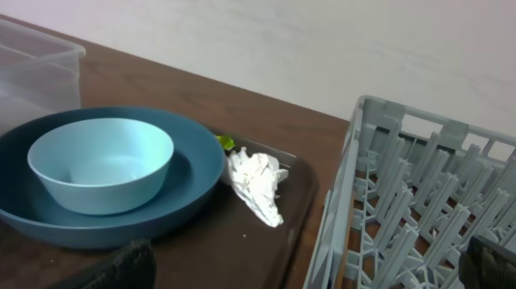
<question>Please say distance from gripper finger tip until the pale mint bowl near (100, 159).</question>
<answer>333 mm</answer>
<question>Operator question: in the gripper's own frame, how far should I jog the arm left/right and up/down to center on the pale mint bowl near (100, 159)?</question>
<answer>left by 224 mm, then down by 81 mm</answer>
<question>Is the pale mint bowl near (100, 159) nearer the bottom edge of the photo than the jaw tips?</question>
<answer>no</answer>
